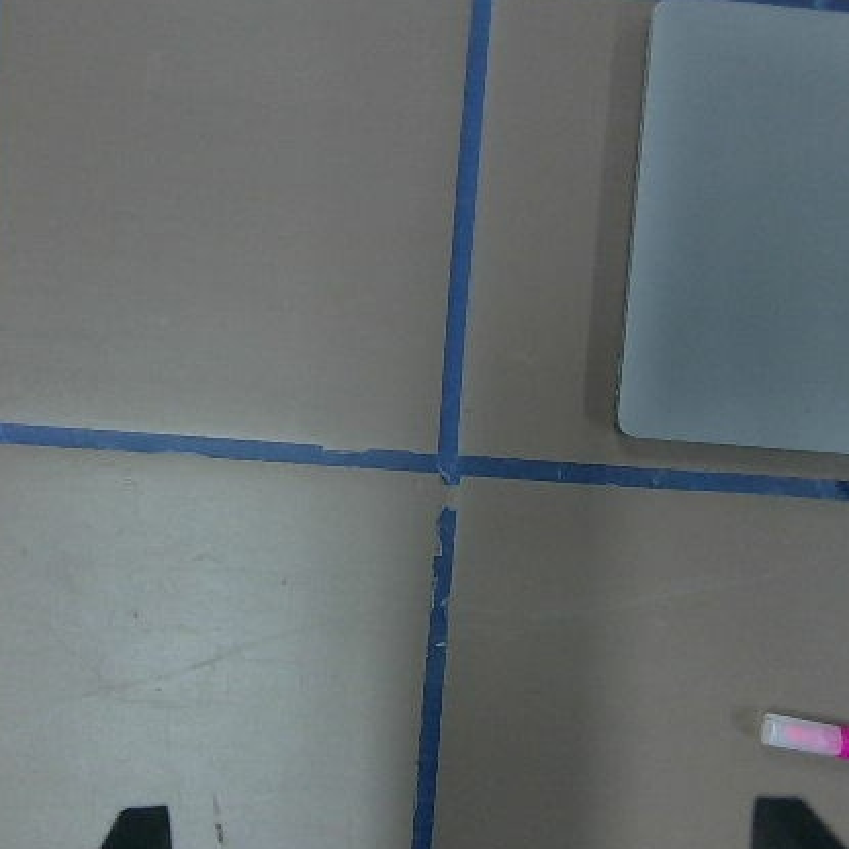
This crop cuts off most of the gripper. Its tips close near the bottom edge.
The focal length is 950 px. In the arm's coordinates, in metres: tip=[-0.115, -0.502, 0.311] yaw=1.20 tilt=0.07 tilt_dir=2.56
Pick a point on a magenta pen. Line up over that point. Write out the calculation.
Magenta pen: at (782, 733)
Going straight down, the gripper lands at: (398, 571)
Error right in the image ≈ 0.192 m
Error up in the image ≈ -0.084 m
Image right, in the arm's axes = (cos(yaw), sin(yaw)) = (cos(1.20), sin(1.20)) = (0.362, 0.932)
Image up, in the arm's axes = (-sin(yaw), cos(yaw)) = (-0.932, 0.362)
Move = error right × image right + error up × image up = 0.192 × (0.362, 0.932) + (-0.084) × (-0.932, 0.362) = (0.148, 0.149) m
Goal = tip + move = (-0.115, -0.502) + (0.148, 0.149) = (0.033, -0.353) m
Distance to move = √(0.148² + 0.149²) = 0.210 m
Lined up before the move (within 0.02 m)? 0.210 ≥ 0.02, so no
